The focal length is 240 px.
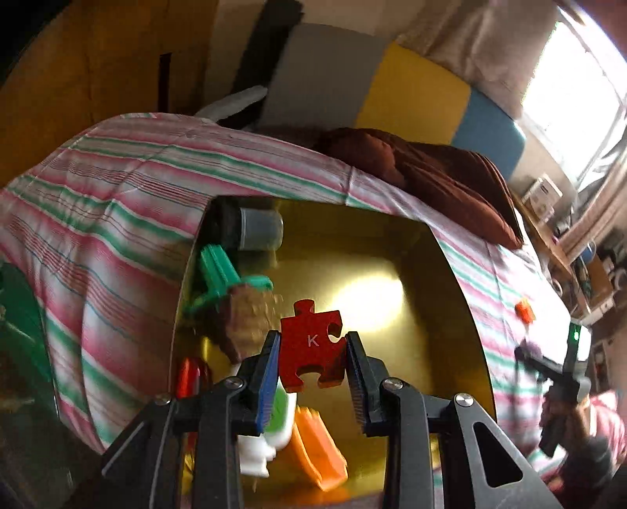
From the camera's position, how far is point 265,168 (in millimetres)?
364

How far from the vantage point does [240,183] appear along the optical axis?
0.329 meters

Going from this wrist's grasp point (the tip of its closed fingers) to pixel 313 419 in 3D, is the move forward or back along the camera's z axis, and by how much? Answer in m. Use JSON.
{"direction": "forward", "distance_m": 0.027}

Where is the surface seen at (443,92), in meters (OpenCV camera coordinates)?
(0.506, -0.699, 0.622)

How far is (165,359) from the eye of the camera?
176 mm

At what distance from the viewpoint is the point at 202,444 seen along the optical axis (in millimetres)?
45

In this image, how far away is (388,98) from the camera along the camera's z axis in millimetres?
693

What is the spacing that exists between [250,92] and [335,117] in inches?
13.35

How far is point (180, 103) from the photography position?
2.773 ft

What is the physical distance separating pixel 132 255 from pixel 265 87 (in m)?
0.896

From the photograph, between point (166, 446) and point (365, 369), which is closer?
point (166, 446)

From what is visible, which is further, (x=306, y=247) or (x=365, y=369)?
(x=306, y=247)

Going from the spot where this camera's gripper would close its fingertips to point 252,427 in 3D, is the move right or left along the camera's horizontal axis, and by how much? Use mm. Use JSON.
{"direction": "left", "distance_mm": 18}

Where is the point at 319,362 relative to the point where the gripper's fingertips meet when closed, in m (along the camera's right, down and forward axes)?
(0.004, 0.005, -0.027)

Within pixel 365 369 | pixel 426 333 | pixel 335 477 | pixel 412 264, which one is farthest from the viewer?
pixel 412 264

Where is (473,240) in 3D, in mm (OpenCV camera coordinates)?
(355, -73, 437)

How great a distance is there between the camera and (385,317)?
261 millimetres

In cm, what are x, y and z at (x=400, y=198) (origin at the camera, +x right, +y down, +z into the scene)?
(16.8, -14.1, 41.6)

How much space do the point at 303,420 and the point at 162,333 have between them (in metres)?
0.147

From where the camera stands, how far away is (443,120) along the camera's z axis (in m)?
0.697

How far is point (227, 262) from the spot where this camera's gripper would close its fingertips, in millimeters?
115

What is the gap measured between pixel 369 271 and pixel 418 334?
98 mm

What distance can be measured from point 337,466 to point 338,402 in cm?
6.3

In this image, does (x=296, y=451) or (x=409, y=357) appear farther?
(x=409, y=357)

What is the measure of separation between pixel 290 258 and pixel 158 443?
23.9 cm

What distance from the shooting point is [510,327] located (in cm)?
33.0

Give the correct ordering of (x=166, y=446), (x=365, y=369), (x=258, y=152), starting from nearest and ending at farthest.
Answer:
(x=166, y=446) < (x=365, y=369) < (x=258, y=152)
